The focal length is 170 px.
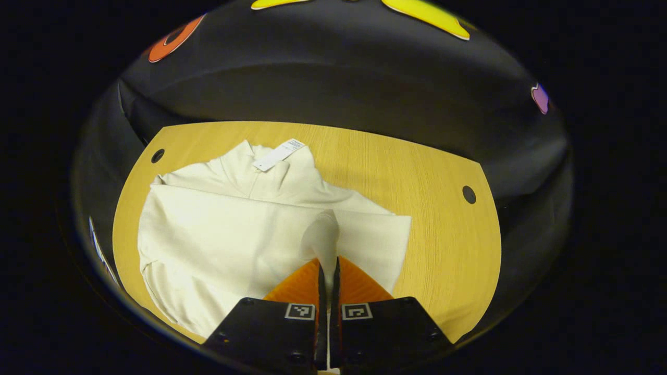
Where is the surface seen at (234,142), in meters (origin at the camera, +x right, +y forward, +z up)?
(-0.231, 0.328, 0.131)

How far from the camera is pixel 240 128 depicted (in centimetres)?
33.9

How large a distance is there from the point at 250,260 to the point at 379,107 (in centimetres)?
33.9

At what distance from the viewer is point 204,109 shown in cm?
26.2

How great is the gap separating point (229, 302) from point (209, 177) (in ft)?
0.85

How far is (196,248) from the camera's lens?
165 mm

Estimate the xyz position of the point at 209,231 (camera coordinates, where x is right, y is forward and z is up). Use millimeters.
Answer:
(-173, 180, -63)

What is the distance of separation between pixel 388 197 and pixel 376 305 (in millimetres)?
253

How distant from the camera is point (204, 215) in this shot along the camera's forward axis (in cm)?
19.0

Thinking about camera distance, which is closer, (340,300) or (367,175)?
(340,300)

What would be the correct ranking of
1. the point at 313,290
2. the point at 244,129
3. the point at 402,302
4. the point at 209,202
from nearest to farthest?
1. the point at 402,302
2. the point at 313,290
3. the point at 209,202
4. the point at 244,129

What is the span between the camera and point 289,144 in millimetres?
318

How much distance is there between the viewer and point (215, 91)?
221mm

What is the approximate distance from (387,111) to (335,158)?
147 millimetres

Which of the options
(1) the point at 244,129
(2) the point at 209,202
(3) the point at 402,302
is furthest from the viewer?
(1) the point at 244,129

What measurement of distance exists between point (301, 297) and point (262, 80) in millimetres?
343

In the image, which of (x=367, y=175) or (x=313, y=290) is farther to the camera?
(x=367, y=175)

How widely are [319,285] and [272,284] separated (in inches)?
3.82

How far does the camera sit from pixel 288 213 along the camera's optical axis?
0.20 meters

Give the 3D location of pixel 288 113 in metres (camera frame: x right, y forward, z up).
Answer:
(-0.088, 0.290, 0.178)

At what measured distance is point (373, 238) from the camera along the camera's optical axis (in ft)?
0.63

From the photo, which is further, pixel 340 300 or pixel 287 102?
pixel 287 102

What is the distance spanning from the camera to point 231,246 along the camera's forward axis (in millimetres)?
175
